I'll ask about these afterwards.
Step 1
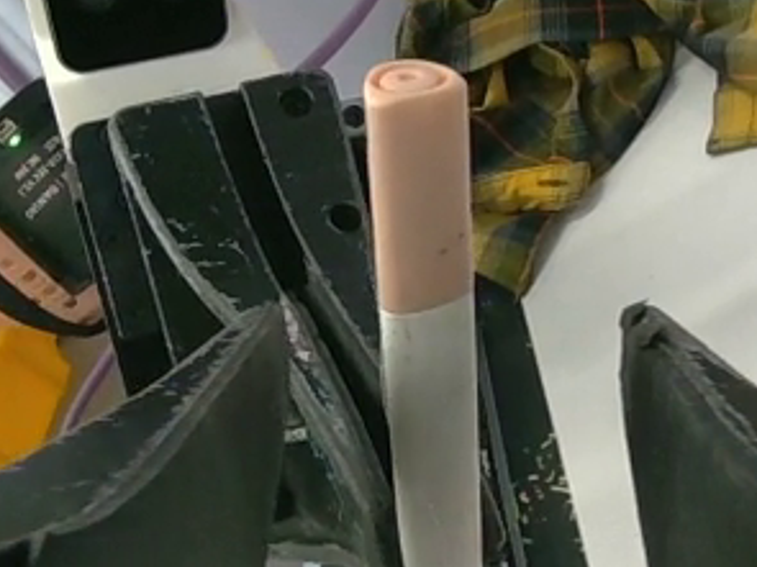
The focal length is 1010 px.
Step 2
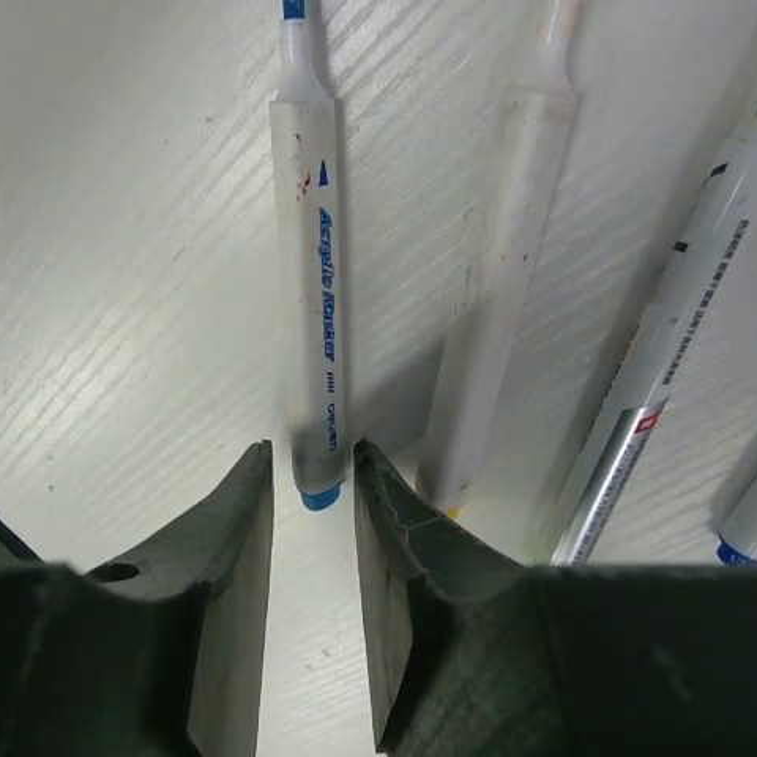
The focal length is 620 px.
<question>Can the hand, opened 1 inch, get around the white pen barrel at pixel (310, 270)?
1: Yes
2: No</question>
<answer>1</answer>
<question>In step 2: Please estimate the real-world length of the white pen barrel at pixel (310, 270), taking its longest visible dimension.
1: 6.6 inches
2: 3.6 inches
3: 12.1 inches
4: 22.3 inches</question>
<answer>2</answer>
